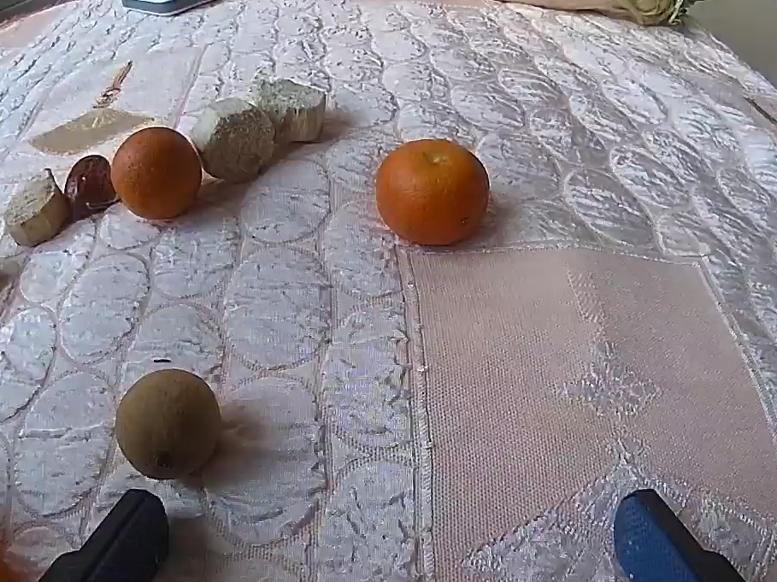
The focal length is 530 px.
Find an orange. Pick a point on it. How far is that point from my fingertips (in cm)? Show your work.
Where the fingertips would meet: at (386, 493), depth ≈ 12.9 cm
Orange: at (429, 186), depth ≈ 14.2 cm
Forward = object depth - fingertip depth = 14.2 - 12.9 = 1.3 cm
Right of the fingertips ≈ 1.2 cm
Down from the fingertips ≈ -8.2 cm
Distance = sqrt(forward^2 + right^2 + down^2) = sqrt(1.3^2 + 1.2^2 + (-8.2)^2) = 8.4 cm
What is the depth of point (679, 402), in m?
0.124
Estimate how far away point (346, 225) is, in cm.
16.5
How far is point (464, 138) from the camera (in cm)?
19.6
